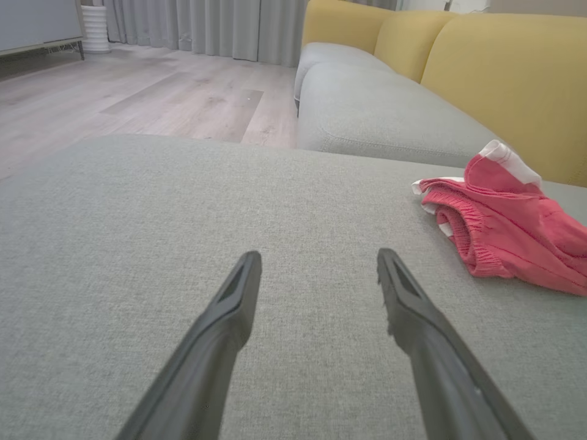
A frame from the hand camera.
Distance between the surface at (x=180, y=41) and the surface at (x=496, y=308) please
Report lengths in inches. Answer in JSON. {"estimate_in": 158.6}
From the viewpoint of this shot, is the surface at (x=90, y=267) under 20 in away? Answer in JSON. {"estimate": true}
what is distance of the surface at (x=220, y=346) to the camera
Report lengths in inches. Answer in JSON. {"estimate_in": 2.9}
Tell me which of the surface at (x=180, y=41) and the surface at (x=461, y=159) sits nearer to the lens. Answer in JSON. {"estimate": "surface at (x=461, y=159)"}
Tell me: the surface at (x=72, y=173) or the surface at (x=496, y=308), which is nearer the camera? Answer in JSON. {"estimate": "surface at (x=496, y=308)"}
